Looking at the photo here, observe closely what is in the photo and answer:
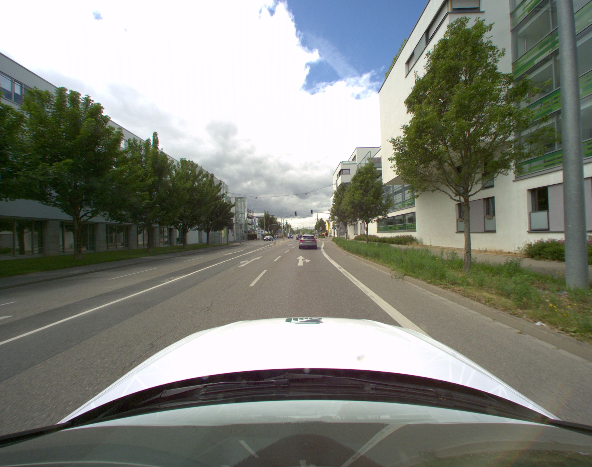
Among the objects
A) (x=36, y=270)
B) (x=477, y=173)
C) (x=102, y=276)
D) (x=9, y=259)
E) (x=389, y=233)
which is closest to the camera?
(x=477, y=173)

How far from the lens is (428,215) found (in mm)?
21257

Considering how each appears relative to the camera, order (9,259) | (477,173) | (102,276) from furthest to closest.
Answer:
1. (9,259)
2. (102,276)
3. (477,173)

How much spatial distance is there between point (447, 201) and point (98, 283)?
896 inches

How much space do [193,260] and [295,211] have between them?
109 feet

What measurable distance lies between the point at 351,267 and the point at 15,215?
2570 centimetres

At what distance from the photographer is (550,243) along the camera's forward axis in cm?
969

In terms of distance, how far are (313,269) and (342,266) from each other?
1558mm

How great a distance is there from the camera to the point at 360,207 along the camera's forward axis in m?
17.7

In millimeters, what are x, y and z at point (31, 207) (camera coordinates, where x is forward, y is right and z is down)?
(18890, -21785, -2105)

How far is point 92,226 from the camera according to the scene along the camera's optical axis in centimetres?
2537

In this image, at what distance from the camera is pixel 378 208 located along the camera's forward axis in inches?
747

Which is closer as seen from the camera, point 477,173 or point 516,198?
point 477,173

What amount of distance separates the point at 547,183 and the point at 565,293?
10461 mm

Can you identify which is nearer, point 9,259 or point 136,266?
point 136,266

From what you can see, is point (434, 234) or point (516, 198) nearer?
point (516, 198)

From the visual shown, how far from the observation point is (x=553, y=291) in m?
5.12

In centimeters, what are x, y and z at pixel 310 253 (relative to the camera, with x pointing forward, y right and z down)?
(1774, 112, 156)

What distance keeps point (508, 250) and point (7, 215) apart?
114ft

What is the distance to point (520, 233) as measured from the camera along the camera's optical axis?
12.3 metres

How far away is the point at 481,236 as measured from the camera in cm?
1505

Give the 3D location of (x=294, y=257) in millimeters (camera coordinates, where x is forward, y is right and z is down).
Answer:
(14795, -100, 1557)

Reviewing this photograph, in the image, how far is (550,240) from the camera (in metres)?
9.79
